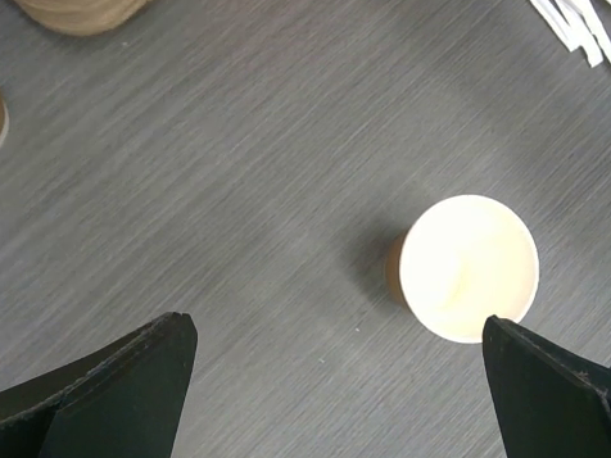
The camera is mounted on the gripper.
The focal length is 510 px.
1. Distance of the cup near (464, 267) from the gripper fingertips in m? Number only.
0.169
